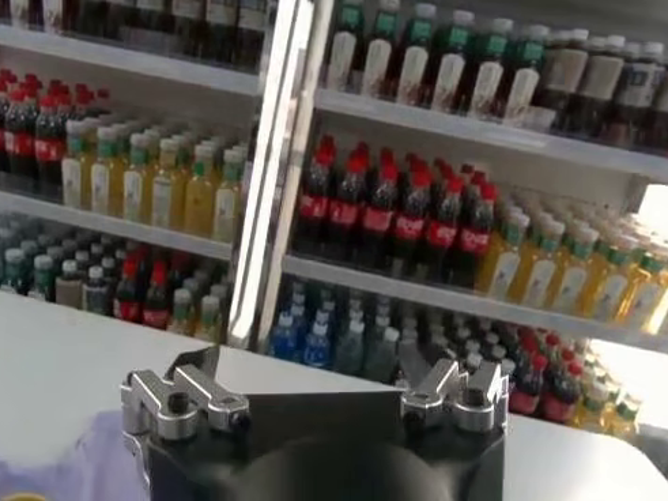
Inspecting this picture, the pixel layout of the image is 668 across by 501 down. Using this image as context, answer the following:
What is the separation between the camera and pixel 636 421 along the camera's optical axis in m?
1.048

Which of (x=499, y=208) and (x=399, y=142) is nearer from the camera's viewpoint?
(x=499, y=208)

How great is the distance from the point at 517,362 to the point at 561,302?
0.177 metres

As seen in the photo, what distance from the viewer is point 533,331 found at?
1.182 m

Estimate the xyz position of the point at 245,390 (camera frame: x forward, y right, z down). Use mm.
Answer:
(416, -84, 132)

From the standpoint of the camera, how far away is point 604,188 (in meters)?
1.298

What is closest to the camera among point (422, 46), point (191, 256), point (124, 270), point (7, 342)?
point (7, 342)

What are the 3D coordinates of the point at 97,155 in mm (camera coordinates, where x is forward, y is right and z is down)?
(972, -539, -215)

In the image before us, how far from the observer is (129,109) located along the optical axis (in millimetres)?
1217

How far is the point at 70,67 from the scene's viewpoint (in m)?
1.220

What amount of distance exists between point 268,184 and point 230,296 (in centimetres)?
24.4

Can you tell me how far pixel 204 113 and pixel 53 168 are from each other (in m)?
0.435

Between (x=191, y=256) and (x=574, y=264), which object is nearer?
(x=574, y=264)

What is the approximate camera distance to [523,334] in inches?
45.98

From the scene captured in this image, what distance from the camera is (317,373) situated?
467mm

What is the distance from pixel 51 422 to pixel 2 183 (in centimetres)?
92.7

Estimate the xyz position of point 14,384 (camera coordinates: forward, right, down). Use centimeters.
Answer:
(34.7, -26.5, 11.1)

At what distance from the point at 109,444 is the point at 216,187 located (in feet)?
2.413

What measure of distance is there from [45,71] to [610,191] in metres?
1.648

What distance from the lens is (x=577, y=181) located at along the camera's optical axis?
129.1 cm

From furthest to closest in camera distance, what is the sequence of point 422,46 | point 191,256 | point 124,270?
point 191,256, point 124,270, point 422,46

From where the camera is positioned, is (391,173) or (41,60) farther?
(41,60)

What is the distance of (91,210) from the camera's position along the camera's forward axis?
1001 millimetres
